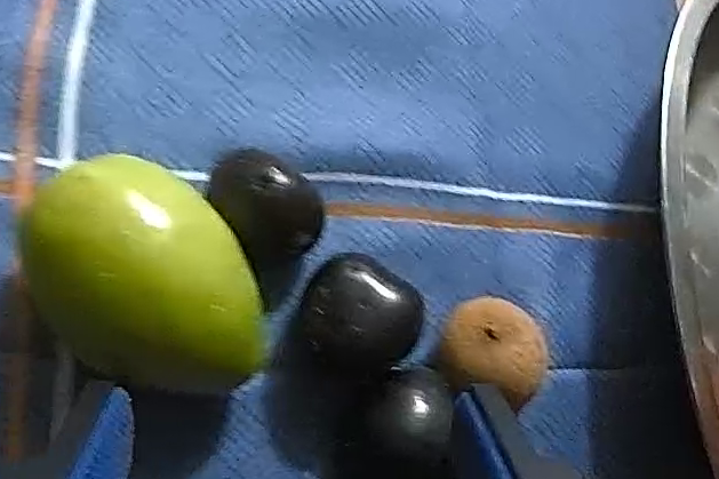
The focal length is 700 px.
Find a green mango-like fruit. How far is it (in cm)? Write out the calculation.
Location: (146, 284)
Edges: (68, 168), (212, 394)
Span in the image = √((212 - 68)² + (394 - 168)²) = 268 px
Real span ≈ 5.0 cm
Depth = focal length × real span / span in the image = 700 × 5.0 / 268 = 13.1 cm
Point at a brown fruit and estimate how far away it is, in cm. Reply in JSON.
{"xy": [493, 343], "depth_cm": 14.4}
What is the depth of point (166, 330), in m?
0.121
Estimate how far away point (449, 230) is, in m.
0.169
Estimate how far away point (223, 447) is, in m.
0.143
